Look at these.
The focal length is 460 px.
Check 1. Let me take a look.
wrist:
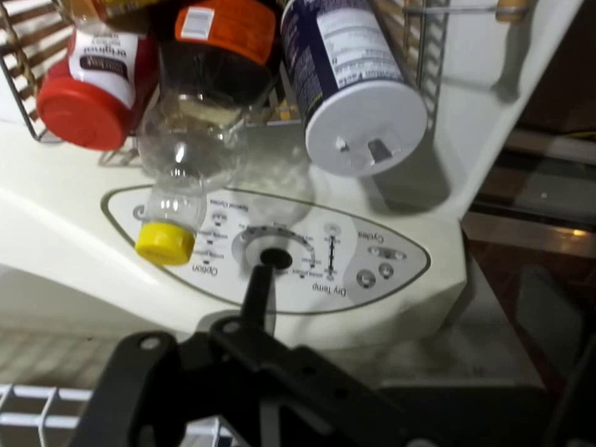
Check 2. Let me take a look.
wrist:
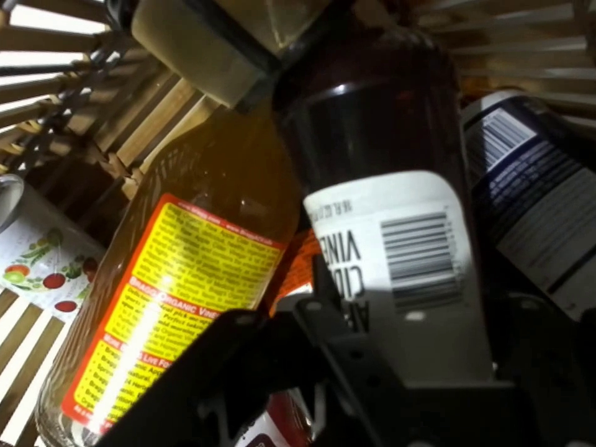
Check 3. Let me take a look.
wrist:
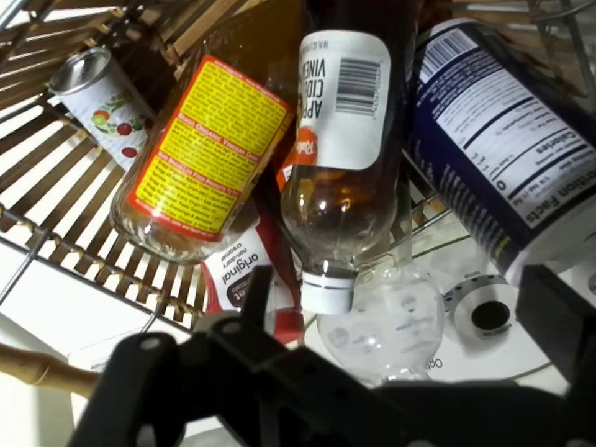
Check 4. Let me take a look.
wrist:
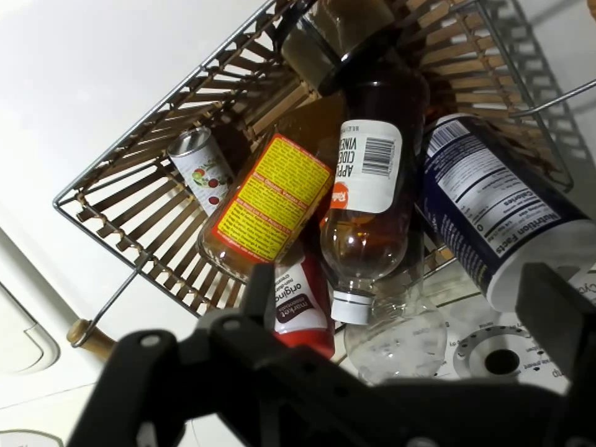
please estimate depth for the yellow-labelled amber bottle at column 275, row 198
Estimated at 34.9 cm.
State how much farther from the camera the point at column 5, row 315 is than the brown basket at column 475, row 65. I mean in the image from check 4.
19.2 cm behind.
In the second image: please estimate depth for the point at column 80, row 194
I'd say 22.8 cm.
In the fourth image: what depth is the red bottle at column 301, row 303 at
The red bottle at column 301, row 303 sits about 39.4 cm away.
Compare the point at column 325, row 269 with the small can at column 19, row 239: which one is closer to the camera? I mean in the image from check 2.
The point at column 325, row 269 is closer to the camera.
